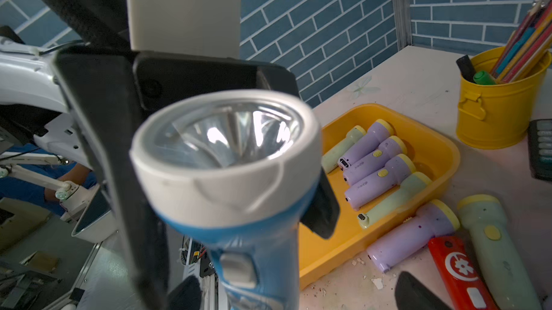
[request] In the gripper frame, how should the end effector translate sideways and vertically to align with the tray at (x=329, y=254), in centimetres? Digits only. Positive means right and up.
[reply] [4.8, -13.4]
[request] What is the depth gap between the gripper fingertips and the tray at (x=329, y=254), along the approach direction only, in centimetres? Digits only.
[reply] 13.3
